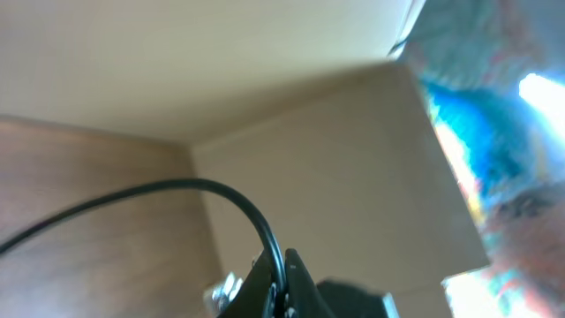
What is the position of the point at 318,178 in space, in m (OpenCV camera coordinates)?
(0.113, 0.061, 0.916)

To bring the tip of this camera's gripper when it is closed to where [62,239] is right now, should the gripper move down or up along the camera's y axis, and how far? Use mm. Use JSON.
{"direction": "down", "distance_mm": 110}

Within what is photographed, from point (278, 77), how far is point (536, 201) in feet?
7.17

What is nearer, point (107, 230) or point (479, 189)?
point (107, 230)

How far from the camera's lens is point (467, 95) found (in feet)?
6.60

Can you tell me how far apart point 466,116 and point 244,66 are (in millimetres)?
1989

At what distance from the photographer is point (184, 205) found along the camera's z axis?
89.3cm

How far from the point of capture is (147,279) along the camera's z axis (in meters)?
0.66

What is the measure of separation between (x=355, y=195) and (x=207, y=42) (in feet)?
2.04

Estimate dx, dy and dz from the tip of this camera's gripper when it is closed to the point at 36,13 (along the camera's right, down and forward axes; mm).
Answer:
(-272, -196, 219)

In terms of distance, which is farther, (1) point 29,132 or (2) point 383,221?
(2) point 383,221

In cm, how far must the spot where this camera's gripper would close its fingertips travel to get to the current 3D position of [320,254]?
86.5

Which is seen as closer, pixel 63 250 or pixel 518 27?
pixel 63 250

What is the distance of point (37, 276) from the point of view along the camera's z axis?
1.497 ft

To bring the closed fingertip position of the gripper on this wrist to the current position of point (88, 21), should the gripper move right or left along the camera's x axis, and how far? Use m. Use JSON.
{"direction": "left", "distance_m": 0.237}

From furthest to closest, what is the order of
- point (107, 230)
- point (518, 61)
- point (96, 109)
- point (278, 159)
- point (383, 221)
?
point (518, 61) > point (278, 159) > point (383, 221) > point (107, 230) > point (96, 109)

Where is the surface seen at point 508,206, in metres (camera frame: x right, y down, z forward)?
(1.556, 0.320, 1.958)

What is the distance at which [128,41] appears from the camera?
40.4 cm

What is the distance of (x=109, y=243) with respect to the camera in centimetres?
59.8

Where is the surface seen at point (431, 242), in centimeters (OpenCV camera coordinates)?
(43.2, 24.0, 82.9)

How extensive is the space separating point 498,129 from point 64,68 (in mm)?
2387

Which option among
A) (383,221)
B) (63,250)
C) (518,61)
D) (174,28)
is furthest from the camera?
(518,61)

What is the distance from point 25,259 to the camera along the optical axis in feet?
1.47

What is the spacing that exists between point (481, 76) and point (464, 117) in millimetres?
312

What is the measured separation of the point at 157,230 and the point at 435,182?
2.575 ft

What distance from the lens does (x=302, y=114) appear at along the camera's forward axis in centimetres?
92.7

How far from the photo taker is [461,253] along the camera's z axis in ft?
2.65
